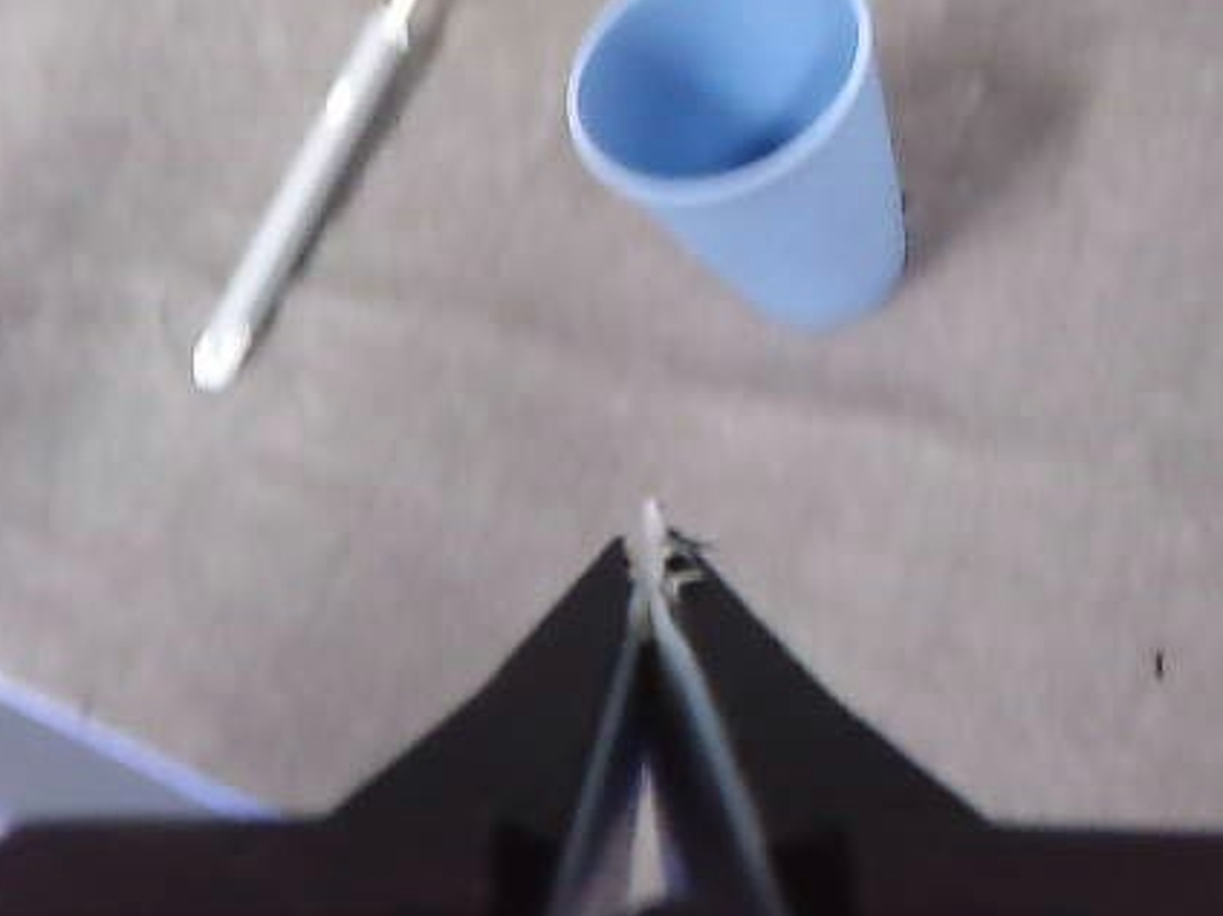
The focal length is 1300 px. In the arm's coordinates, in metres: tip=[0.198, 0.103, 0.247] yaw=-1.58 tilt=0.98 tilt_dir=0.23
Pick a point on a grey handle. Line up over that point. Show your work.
Grey handle: pixel (359, 85)
Going straight down, the gripper lands at: (967, 914)
Offset right in the picture ≈ -0.201 m
Offset up in the picture ≈ 0.315 m
Picture right, in the arm's axes = (cos(yaw), sin(yaw)) = (cos(-1.58), sin(-1.58)) = (-0.009, -1.000)
Picture up, in the arm's axes = (-sin(yaw), cos(yaw)) = (1.000, -0.009)
Move = offset right * picture right + offset up * picture up = -0.201 * (-0.009, -1.000) + 0.315 * (1.000, -0.009) = (0.317, 0.198) m
Goal = tip + move = (0.198, 0.103) + (0.317, 0.198) = (0.515, 0.301) m
Distance to move = sqrt(0.317^2 + 0.198^2) = 0.374 m
Lined up before moving (within 0.02 m)? 0.374 >= 0.02, so no
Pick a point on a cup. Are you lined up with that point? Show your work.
Cup: pixel (727, 99)
Going straight down, the gripper lands at: (967, 914)
Offset right in the picture ≈ -0.035 m
Offset up in the picture ≈ 0.222 m
Picture right, in the arm's axes = (cos(yaw), sin(yaw)) = (cos(-1.58), sin(-1.58)) = (-0.009, -1.000)
Picture up, in the arm's axes = (-sin(yaw), cos(yaw)) = (1.000, -0.009)
Move = offset right * picture right + offset up * picture up = -0.035 * (-0.009, -1.000) + 0.222 * (1.000, -0.009) = (0.222, 0.033) m
Goal = tip + move = (0.198, 0.103) + (0.222, 0.033) = (0.420, 0.136) m
Distance to move = sqrt(0.222^2 + 0.033^2) = 0.224 m
Lined up (within 0.02 m)? 0.224 >= 0.02, so no
